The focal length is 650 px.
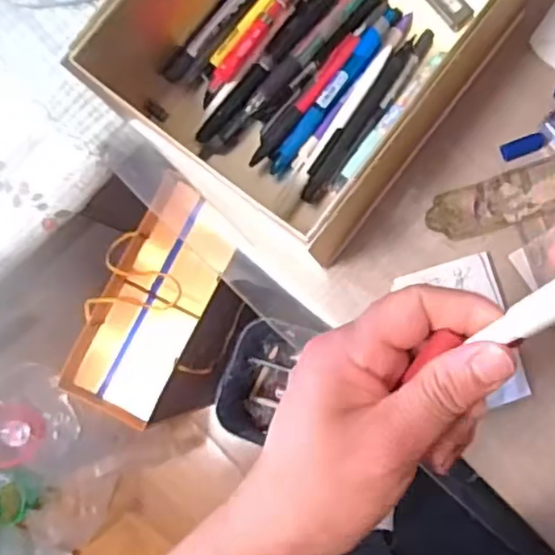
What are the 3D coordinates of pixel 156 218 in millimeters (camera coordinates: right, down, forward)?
(-152, -77, 909)

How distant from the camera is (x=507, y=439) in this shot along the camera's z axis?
0.438m

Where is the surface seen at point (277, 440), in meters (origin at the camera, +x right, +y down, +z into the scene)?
(0.001, 0.059, 0.234)

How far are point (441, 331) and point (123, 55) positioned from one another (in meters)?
0.335

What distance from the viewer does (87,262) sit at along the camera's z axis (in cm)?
105.5

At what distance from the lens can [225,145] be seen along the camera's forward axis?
0.495m

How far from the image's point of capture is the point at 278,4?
1.534 feet

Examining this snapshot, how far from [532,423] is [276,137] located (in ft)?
0.903

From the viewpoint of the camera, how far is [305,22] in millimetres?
470

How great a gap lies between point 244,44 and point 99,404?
22.86 inches

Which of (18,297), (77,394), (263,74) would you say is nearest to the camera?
(263,74)

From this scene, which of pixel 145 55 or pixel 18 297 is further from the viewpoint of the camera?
pixel 18 297

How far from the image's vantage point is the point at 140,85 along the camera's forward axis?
0.484 metres

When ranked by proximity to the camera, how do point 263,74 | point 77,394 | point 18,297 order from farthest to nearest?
point 18,297 > point 77,394 > point 263,74

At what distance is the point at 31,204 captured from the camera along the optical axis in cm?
84.9

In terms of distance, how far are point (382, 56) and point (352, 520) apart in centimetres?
34.7

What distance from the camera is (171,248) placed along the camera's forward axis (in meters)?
0.922

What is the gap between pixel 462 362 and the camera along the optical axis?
21.6cm

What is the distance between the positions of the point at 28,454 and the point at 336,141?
732 millimetres

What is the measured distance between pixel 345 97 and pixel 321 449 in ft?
1.011

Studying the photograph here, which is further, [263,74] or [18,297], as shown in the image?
[18,297]

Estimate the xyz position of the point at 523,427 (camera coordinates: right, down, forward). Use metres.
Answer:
(0.178, 0.108, 0.437)
